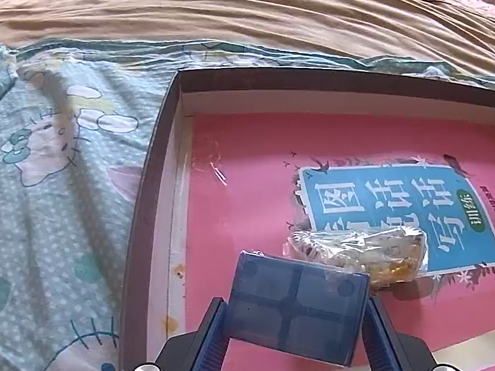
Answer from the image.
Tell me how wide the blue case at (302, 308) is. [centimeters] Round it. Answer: 4 cm.
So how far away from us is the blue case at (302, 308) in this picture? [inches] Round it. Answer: 4 in.
